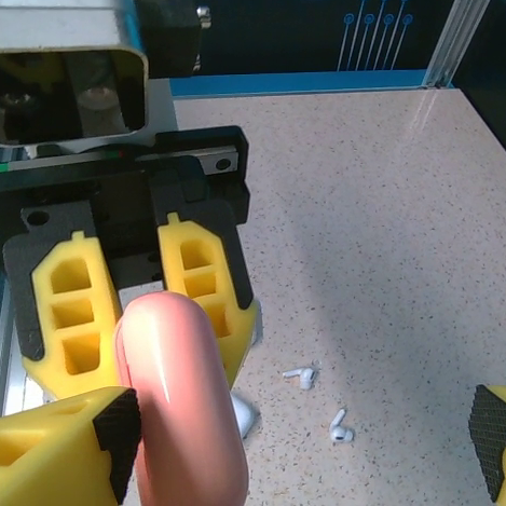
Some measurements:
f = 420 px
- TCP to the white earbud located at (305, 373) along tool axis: 261 millimetres.
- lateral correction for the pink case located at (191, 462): Left.
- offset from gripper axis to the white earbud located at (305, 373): Right: 4 millimetres, down: 228 millimetres.
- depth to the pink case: 92 millimetres.
